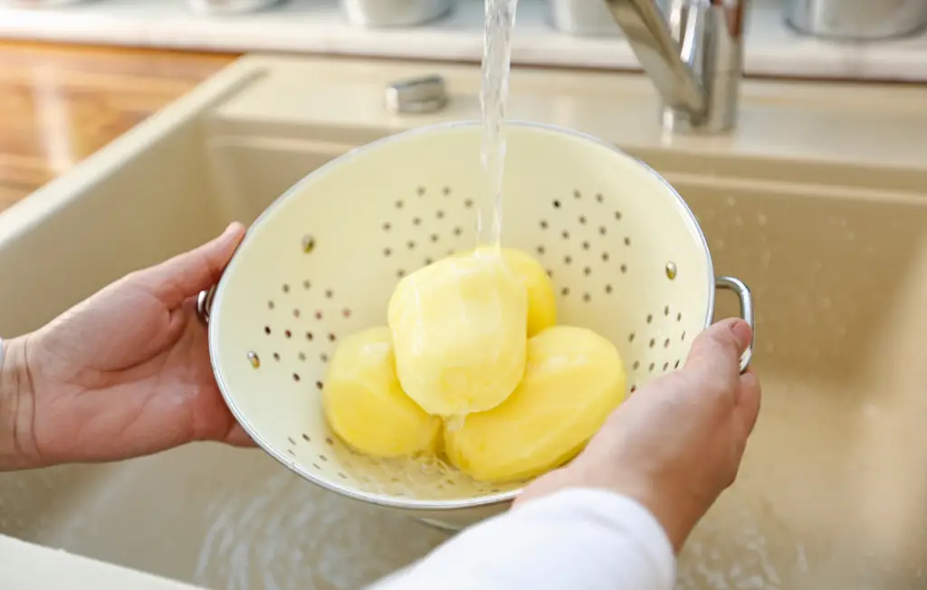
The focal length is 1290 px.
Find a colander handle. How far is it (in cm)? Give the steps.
Pixel: (744, 311)
Opposite edges: (733, 277), (749, 366)
Size in pixels = √((749 − 733)² + (366 − 277)²) = 90 px
Physical size ≈ 4.3 cm
Depth = focal length × physical size ÷ size in pixels = 1290 × 4.3 ÷ 90 = 61.6 cm
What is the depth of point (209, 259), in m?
0.680
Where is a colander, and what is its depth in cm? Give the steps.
Pixel: (425, 223)
Opposite edges: (210, 352), (689, 211)
Size in pixels = √((689 − 210)² + (352 − 211)²) = 499 px
Physical size ≈ 25.9 cm
Depth = focal length × physical size ÷ size in pixels = 1290 × 25.9 ÷ 499 = 67.0 cm
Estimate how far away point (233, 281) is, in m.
0.638
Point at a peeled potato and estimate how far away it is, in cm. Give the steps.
Pixel: (542, 409)
Opposite edges: (466, 472), (613, 347)
Size in pixels = √((613 − 466)² + (472 − 347)²) = 193 px
Physical size ≈ 9.1 cm
Depth = focal length × physical size ÷ size in pixels = 1290 × 9.1 ÷ 193 = 60.8 cm
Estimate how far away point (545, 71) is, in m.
0.829
